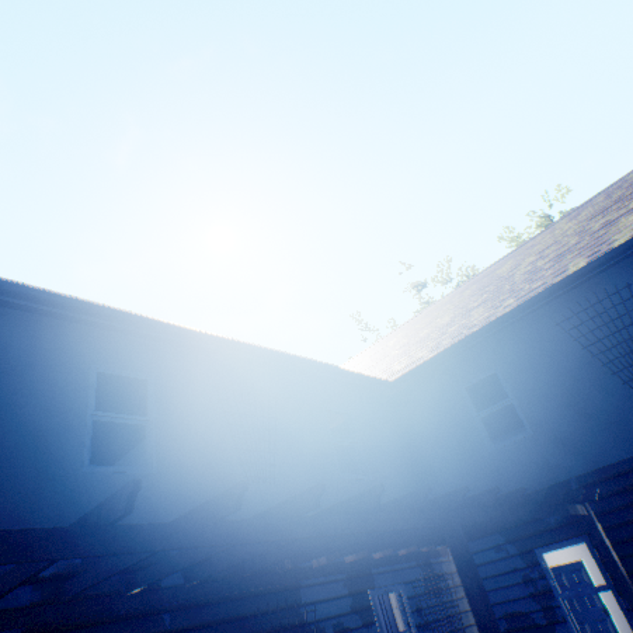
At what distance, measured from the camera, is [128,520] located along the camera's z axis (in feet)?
19.4

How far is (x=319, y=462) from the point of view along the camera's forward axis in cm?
902

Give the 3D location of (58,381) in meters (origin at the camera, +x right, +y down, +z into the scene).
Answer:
(-3.65, 0.91, 6.20)

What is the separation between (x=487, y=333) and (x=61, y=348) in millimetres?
8695

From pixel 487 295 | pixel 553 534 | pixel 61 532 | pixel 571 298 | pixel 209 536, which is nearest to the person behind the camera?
pixel 61 532

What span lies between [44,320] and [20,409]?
143 centimetres

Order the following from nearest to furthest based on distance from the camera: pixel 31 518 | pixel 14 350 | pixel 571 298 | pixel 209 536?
pixel 209 536, pixel 31 518, pixel 14 350, pixel 571 298

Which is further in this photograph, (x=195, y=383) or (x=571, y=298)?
(x=571, y=298)

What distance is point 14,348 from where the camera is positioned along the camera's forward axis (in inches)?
236

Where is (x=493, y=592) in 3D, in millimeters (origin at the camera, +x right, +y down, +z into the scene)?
(3525, 5549, 9483)

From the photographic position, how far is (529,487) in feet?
31.0

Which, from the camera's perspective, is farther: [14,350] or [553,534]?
[553,534]

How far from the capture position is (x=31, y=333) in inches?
247

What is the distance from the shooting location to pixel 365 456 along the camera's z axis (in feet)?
33.2

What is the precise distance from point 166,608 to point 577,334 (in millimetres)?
8785

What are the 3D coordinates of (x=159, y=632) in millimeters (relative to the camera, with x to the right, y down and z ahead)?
(-1913, 3804, 5513)

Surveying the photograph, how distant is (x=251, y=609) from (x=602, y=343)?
7.90m

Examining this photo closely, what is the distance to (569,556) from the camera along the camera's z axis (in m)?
14.5

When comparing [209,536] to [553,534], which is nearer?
[209,536]

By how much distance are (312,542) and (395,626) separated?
13.9 feet

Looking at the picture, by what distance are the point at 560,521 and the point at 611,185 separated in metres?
10.8

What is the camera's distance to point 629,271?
9108 millimetres

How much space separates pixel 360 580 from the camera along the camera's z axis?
321 inches
